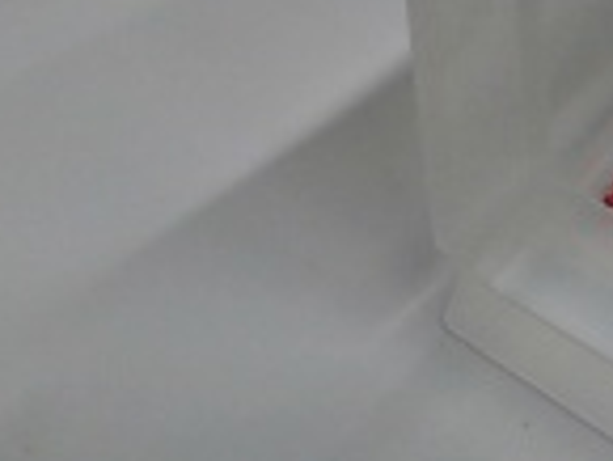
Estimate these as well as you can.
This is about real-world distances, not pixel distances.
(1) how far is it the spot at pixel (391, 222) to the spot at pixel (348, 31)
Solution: Roughly 3.3 inches in a straight line.
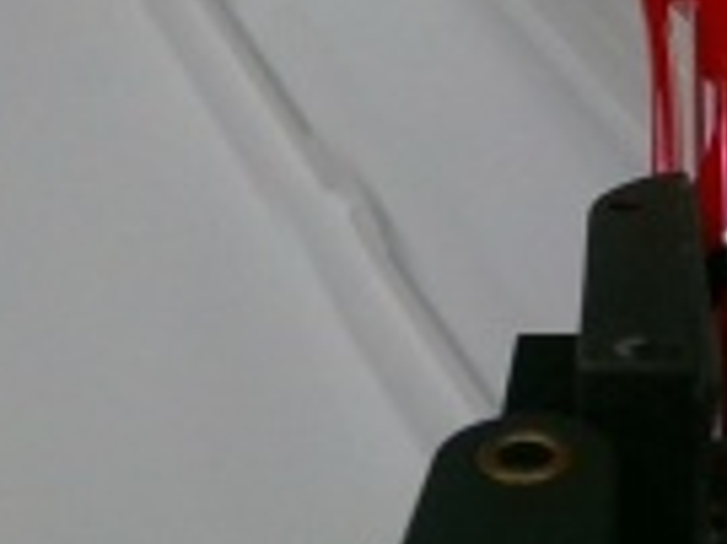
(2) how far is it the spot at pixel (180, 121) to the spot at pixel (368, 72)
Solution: Roughly 1.7 inches in a straight line.
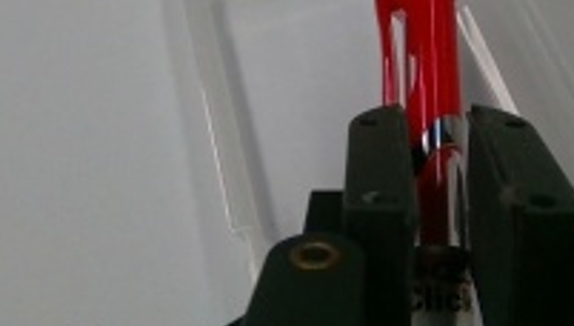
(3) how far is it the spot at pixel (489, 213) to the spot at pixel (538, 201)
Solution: Roughly 0.3 inches in a straight line.
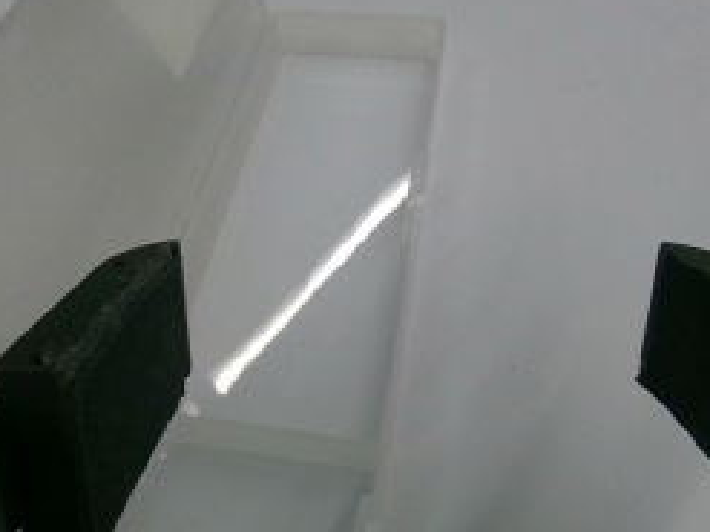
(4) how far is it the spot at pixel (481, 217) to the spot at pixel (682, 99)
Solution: Roughly 3.9 inches in a straight line.
